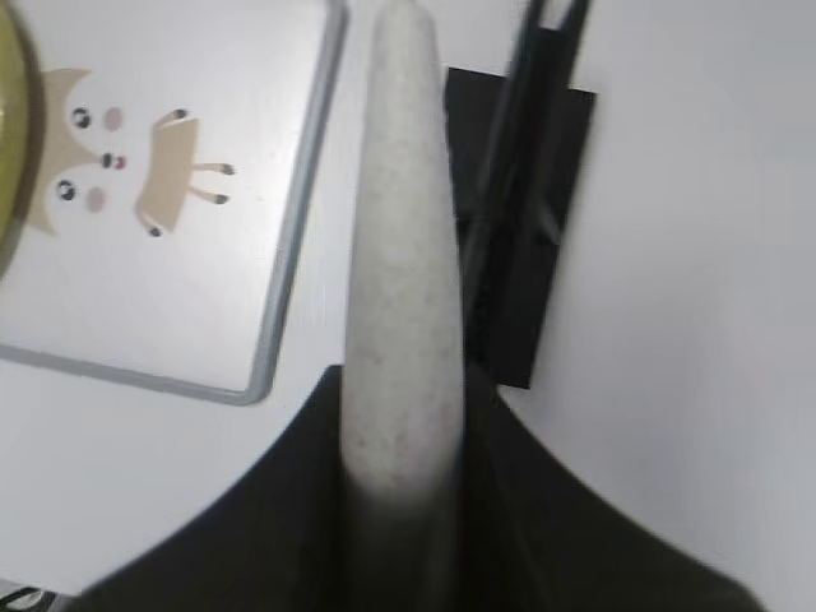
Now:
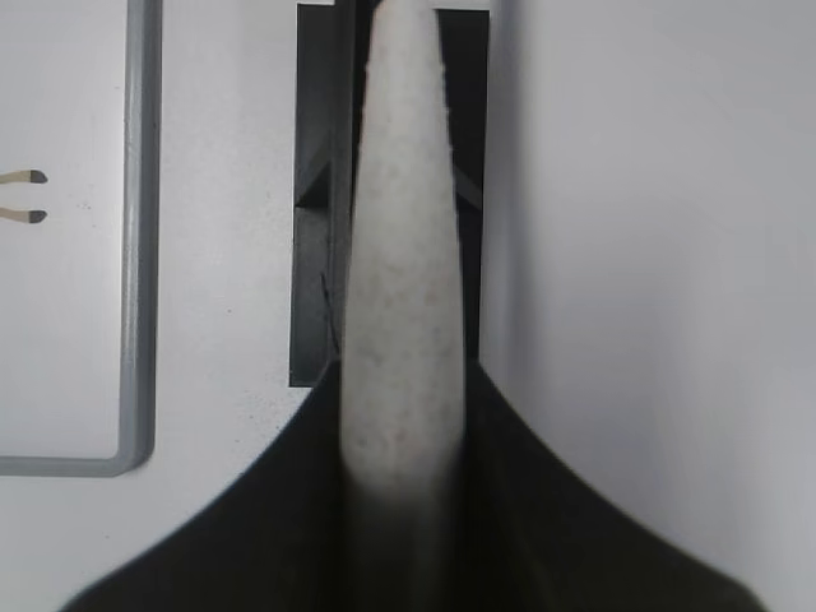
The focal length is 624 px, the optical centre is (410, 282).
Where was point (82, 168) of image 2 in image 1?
[260, 169]
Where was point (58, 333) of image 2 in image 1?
[220, 289]
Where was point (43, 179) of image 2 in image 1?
[232, 172]
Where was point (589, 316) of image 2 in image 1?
[632, 351]
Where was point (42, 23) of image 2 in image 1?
[250, 55]
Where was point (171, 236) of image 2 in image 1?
[315, 230]
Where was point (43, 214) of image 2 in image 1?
[226, 199]
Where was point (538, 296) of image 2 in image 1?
[594, 327]
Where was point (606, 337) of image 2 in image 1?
[643, 369]
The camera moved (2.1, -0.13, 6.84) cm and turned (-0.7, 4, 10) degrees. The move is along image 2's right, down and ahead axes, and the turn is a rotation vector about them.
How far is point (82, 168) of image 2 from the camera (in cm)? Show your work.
Same point in image 1: (260, 169)
Lens distortion: small
Corrected for the turn = (260, 169) rotated by (0.7, -4, -10) degrees = (194, 191)
Shift in x = 194 - 82 = 112 px
Pixels from centre = 194 - 410 = -216 px
Depth = (focal length * move right - pixels from centre * move ahead) / shift = (624 * 2.1 - (-216) * 6.84) / 112 = (1310.4 - (-1477.44)) / 112 = 2787.84 / 112 = 24.9 cm
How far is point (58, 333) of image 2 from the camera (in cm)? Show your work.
Same point in image 1: (220, 289)
Lens distortion: small
Corrected for the turn = (220, 289) rotated by (0.7, -4, -10) degrees = (175, 319)
Shift in x = 175 - 58 = 117 px
Pixels from centre = 175 - 410 = -235 px
Depth = (focal length * move right - pixels from centre * move ahead) / shift = (624 * 2.1 - (-235) * 6.84) / 117 = (1310.4 - (-1607.4)) / 117 = 2917.8 / 117 = 24.9 cm
